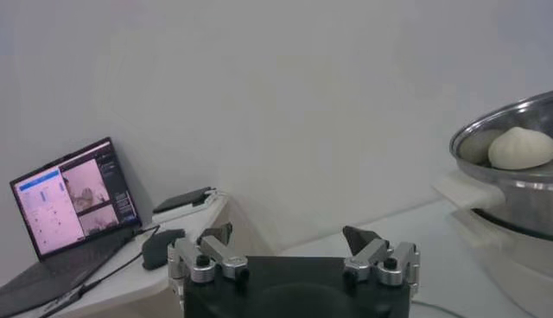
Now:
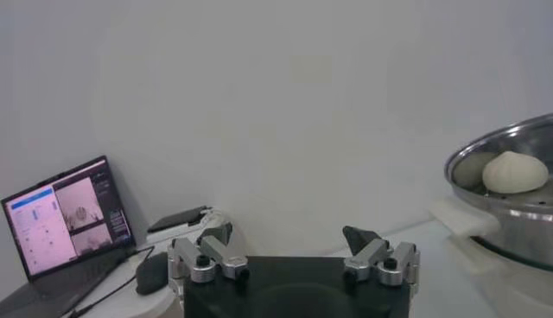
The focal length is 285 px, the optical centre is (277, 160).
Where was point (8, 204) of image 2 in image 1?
[16, 186]
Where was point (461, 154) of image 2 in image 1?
[468, 130]
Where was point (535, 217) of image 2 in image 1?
[541, 187]
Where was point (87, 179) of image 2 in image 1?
[93, 160]
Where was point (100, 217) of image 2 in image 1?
[106, 198]
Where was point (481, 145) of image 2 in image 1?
[489, 121]
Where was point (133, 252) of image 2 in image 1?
[139, 232]
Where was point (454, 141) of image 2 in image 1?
[461, 120]
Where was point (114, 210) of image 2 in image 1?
[120, 191]
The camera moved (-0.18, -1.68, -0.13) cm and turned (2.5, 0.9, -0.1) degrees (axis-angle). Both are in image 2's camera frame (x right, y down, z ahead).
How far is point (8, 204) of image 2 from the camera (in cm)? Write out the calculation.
Match in image 1: (16, 186)
Lens distortion: small
Corrected for the turn = (16, 186) rotated by (-2.5, -0.9, 0.1) degrees = (6, 199)
Shift in y = 199 − 204 = -5 px, too small to triangulate
Depth ≈ 81.7 cm
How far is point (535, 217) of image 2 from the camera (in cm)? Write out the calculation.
Match in image 1: (541, 187)
Lens distortion: small
Corrected for the turn = (541, 187) rotated by (-2.5, -0.9, 0.1) degrees = (534, 200)
Shift in y = 200 − 217 = -17 px
Pixels from centre = 200 − 160 = 40 px
Depth = (focal length × move down − pixels from centre × move ahead) ÷ shift = (285 × (-1.68) − 40 × (-0.13)) ÷ (-17) = (-478.8 − (-5.2)) ÷ (-17) = -473.6 ÷ (-17) = 27.9 cm
